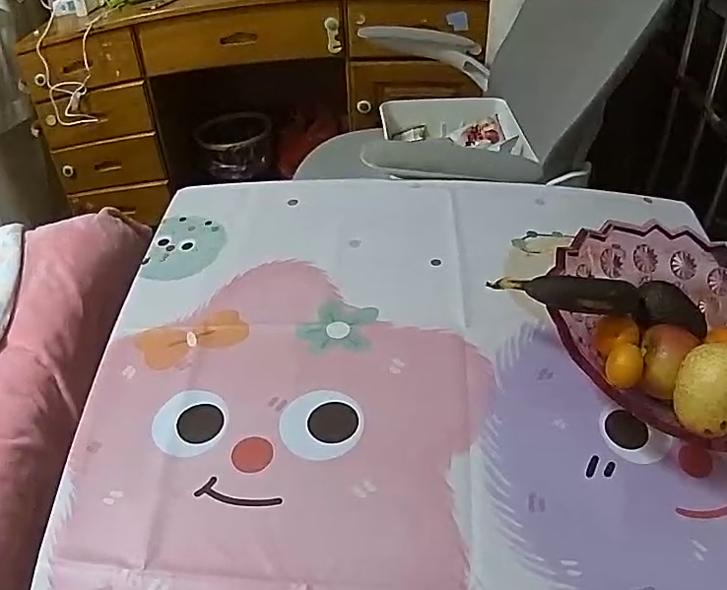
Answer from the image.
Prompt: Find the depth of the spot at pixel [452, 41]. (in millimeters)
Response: That's 1178 mm.

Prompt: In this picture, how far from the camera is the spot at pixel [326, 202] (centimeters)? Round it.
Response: Depth: 72 cm.

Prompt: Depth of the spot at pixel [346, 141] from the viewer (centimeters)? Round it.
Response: About 125 cm.

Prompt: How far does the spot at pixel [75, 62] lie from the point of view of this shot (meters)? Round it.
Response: Approximately 1.34 m.

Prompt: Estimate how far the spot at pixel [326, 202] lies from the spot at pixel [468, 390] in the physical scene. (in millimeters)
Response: Around 319 mm, point to point.

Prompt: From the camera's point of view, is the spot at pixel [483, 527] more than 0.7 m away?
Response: No.

